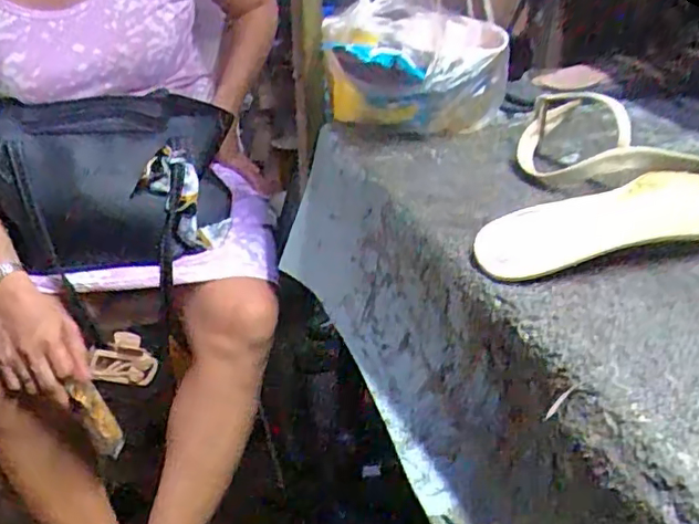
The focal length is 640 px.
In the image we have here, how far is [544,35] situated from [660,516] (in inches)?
23.84

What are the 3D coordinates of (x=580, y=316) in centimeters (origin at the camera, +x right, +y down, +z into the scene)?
(13.4, 3.2, 38.4)

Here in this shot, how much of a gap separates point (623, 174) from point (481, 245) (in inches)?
6.12

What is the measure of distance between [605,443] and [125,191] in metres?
0.696

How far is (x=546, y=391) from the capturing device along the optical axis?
1.173 feet

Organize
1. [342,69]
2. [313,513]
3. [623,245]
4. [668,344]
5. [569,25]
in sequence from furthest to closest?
[313,513]
[569,25]
[342,69]
[623,245]
[668,344]

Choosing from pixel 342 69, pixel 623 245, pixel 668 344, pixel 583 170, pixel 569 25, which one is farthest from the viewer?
pixel 569 25

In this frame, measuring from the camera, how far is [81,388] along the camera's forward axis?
2.224 feet

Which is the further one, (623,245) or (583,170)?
(583,170)

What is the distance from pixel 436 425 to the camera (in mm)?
472

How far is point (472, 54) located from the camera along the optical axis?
1.927ft

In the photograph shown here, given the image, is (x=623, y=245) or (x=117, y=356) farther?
(x=117, y=356)

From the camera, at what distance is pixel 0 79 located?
770 millimetres

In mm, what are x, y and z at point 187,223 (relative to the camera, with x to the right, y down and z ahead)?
(-229, -54, 878)

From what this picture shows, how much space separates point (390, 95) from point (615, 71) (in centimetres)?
30.3

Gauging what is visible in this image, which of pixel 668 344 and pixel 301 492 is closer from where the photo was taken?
pixel 668 344

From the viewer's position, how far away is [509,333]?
15.32 inches

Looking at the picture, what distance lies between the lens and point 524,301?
0.402 metres

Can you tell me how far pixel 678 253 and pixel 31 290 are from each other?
2.017 feet

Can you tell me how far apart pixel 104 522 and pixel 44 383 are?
246 mm

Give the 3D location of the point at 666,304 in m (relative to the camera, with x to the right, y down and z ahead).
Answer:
(0.187, 0.025, 0.395)

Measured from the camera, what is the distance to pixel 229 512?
100.0 centimetres

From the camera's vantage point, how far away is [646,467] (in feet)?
0.978
